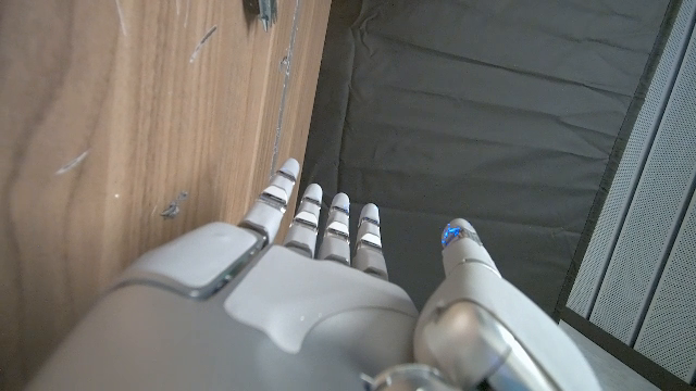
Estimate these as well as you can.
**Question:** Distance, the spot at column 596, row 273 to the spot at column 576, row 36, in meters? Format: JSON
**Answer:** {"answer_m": 1.230}

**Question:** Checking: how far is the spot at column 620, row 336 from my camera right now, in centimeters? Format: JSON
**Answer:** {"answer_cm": 115.7}

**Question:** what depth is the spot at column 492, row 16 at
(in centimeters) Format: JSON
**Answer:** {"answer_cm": 59.3}

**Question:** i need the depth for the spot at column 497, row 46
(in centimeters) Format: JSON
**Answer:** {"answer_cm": 60.6}

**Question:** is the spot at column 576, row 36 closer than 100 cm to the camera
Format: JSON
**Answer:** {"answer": true}

